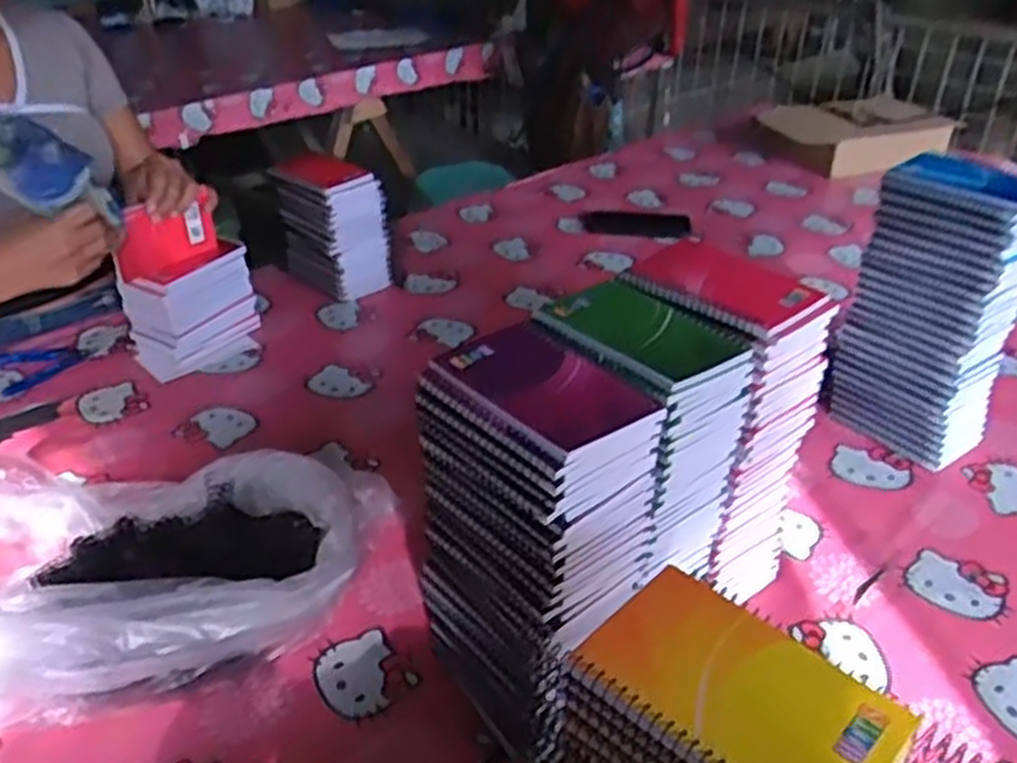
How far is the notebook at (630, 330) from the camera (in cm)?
60.6
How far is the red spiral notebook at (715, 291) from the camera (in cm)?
65.1
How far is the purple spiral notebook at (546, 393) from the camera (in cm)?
55.1
